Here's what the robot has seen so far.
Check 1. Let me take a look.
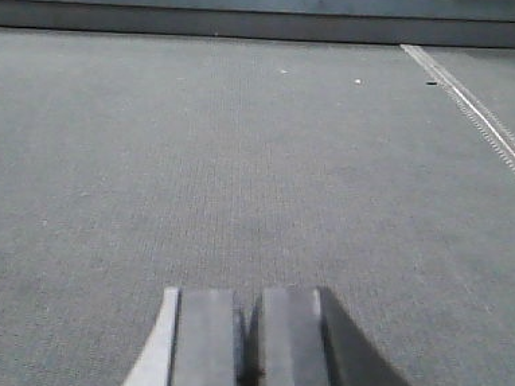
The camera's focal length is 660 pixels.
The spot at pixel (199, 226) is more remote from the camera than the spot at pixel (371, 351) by 0.35 m.
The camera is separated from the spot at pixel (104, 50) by 0.87 m.
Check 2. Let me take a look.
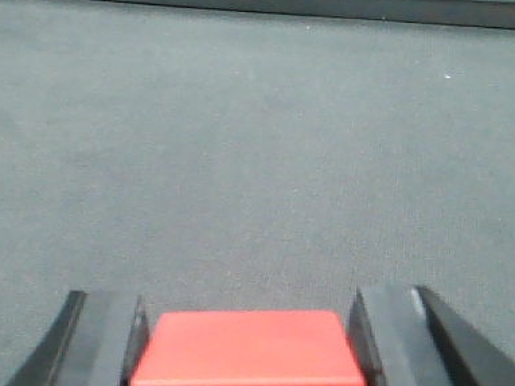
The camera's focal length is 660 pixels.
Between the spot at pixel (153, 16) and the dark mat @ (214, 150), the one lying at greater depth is the spot at pixel (153, 16).
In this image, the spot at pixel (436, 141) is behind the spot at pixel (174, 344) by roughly 0.61 m.
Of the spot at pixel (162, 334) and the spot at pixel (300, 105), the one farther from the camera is the spot at pixel (300, 105).
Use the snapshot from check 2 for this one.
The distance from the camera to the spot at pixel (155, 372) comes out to 0.10 m.
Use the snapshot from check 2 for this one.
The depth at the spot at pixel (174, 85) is 0.83 m.
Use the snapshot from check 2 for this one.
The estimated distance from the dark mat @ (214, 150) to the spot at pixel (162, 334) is 0.60 m.
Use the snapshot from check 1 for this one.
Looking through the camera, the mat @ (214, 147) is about 0.58 m away.
